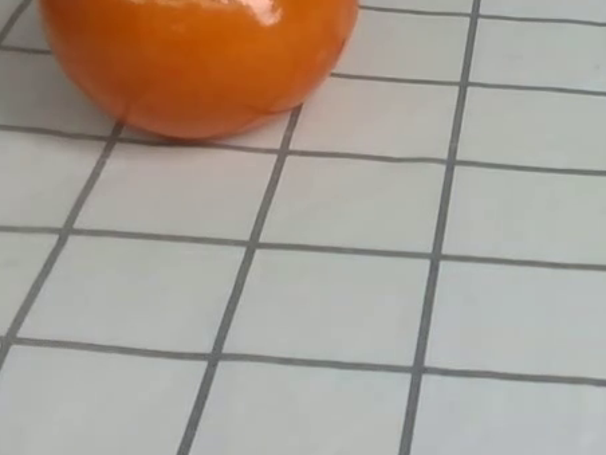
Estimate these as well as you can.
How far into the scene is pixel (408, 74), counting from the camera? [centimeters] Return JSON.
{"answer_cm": 37.6}
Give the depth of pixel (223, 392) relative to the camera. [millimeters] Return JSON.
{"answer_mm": 284}
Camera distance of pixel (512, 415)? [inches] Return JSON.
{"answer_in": 10.6}
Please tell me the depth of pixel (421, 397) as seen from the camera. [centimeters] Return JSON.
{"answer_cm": 27.7}
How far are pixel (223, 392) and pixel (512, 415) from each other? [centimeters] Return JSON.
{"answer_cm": 6.6}
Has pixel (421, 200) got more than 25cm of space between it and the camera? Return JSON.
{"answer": true}
